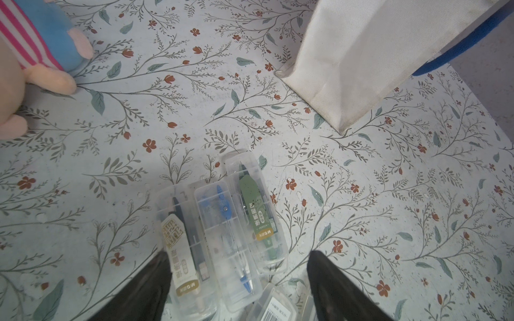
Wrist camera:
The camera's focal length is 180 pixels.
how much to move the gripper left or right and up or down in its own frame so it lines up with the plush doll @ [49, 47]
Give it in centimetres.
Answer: Left 21.3 cm / up 10.1 cm.
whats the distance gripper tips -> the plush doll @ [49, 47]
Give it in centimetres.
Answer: 28.7 cm.
